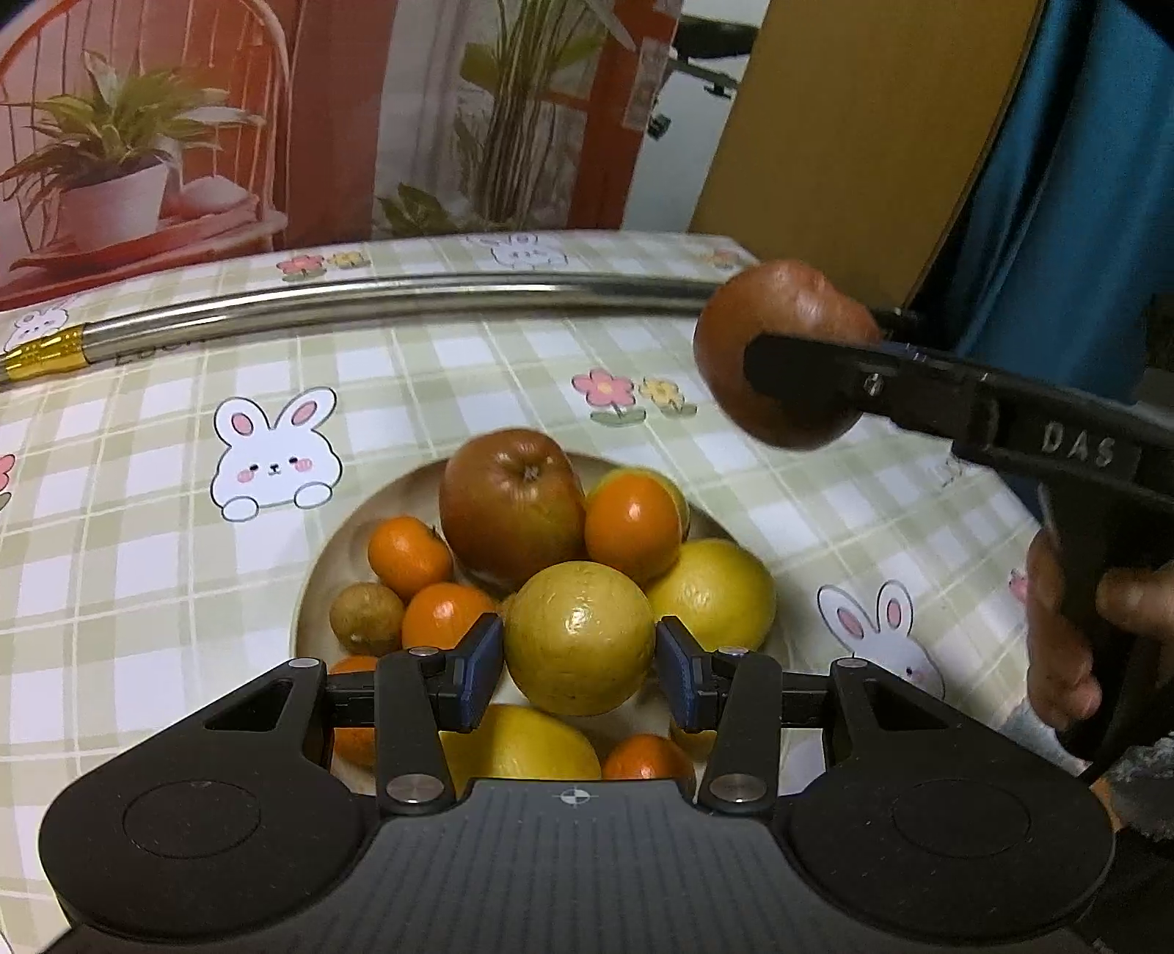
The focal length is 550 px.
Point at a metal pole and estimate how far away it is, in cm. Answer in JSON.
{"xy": [412, 297], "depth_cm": 32.9}
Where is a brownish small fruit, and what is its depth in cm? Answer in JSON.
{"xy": [365, 618], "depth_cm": 17.0}
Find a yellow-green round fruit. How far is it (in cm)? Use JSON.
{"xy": [580, 635], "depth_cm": 12.3}
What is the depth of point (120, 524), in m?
0.190
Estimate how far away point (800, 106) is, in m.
0.478
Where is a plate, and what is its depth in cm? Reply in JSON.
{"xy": [323, 580], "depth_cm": 18.1}
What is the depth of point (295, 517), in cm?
22.1
